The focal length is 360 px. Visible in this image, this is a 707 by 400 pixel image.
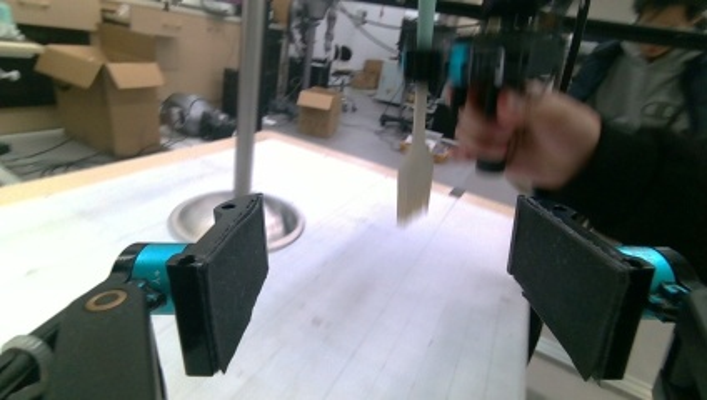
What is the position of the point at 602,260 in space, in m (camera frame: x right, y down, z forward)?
(0.047, 0.012, 0.068)

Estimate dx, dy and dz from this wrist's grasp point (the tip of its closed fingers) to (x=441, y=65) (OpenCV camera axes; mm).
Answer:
(40, -84, 92)

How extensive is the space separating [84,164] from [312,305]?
2.12 metres

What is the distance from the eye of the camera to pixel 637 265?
0.07 meters

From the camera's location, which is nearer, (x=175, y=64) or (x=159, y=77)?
(x=159, y=77)

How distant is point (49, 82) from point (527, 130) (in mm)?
2717

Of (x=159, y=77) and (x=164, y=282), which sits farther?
(x=159, y=77)

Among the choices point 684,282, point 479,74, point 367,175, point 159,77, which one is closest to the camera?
point 684,282

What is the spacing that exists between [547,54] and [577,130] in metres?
0.08

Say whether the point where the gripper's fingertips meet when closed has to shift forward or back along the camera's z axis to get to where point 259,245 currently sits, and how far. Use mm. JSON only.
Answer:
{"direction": "back", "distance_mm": 21}

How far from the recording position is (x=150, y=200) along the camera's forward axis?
1.398 feet

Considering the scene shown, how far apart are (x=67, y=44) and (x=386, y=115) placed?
2637 millimetres

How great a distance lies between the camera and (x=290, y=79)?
3579 mm

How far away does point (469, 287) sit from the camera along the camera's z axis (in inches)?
14.88

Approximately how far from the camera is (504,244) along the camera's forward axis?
0.49 m

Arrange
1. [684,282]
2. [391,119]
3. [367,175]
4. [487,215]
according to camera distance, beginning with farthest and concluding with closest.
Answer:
[391,119] > [367,175] > [487,215] > [684,282]

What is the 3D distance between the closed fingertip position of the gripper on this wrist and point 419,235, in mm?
359

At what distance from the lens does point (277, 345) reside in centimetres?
26.7

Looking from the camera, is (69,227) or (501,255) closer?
(69,227)

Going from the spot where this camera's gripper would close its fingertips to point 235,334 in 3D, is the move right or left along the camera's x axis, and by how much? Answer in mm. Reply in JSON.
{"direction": "left", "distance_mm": 35}

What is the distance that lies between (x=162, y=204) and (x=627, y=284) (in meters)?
0.45

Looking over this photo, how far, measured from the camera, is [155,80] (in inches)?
79.14

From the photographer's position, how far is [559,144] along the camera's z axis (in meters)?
0.28

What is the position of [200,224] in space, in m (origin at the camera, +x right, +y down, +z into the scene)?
(-0.165, 0.026, 0.389)

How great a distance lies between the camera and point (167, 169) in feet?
1.69

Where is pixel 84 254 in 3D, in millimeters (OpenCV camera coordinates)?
(-241, 48, 320)

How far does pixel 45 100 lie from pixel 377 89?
9.289 ft
